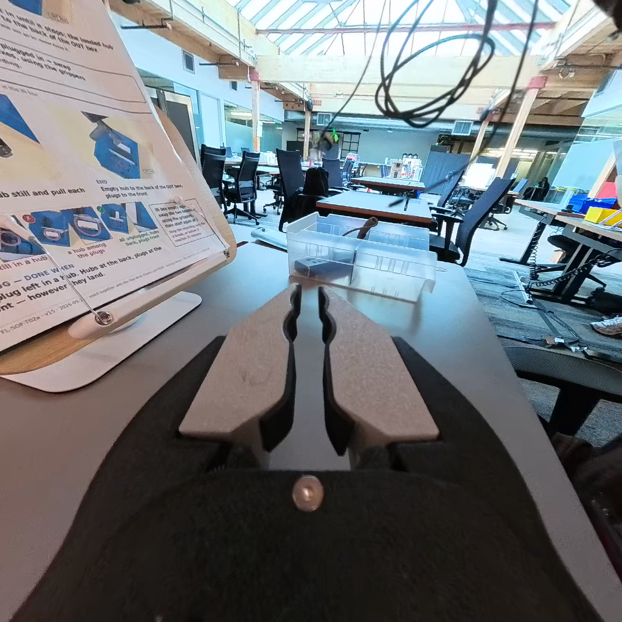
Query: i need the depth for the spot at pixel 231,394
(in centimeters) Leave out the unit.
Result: 7.4
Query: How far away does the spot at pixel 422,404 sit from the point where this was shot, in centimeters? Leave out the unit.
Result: 7.1
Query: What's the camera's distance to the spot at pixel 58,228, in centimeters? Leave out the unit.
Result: 21.6
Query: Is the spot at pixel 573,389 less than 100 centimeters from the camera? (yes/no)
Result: Yes
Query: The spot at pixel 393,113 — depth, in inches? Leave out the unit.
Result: 43.2
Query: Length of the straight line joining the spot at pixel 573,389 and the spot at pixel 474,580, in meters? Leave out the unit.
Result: 0.597
